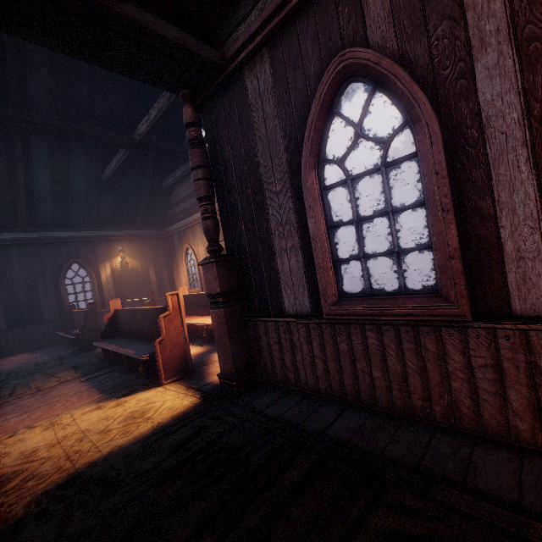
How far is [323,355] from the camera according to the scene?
111 inches

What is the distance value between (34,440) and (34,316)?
29.3 feet

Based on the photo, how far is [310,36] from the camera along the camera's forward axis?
249cm

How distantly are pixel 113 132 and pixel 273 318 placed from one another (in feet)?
24.6

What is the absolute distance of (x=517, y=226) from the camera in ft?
5.58

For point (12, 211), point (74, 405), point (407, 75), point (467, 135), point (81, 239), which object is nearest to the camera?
point (467, 135)

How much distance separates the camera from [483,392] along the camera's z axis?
1.90 meters

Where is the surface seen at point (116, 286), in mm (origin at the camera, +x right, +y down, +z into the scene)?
(-6630, 672, 11625)

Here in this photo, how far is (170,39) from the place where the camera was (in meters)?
2.65

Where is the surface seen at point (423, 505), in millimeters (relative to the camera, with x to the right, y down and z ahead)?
(835, 1278, 1479)

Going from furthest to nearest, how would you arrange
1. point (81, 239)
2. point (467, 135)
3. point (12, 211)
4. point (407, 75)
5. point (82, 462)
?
point (81, 239), point (12, 211), point (82, 462), point (407, 75), point (467, 135)

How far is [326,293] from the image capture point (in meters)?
2.63

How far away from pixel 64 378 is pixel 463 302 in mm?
6400

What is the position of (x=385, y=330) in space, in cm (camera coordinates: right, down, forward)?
(98, 51, 232)

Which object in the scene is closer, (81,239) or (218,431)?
(218,431)

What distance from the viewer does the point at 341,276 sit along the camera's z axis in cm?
269

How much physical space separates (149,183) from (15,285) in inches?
235

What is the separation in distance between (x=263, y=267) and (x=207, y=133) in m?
2.05

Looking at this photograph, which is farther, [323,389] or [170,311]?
[170,311]

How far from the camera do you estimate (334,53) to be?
2.36 meters

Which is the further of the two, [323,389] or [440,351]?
[323,389]

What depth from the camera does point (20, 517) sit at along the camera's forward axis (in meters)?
1.88

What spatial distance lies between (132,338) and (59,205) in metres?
7.82
